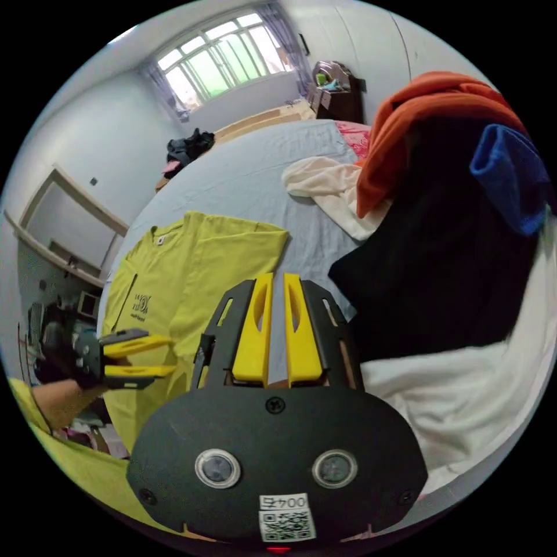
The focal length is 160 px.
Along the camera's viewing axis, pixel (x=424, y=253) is 3.5 inches out.
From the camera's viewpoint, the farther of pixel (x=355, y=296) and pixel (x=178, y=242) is pixel (x=178, y=242).
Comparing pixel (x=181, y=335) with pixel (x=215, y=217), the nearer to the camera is pixel (x=181, y=335).
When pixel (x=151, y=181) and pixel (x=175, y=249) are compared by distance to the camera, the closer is pixel (x=175, y=249).
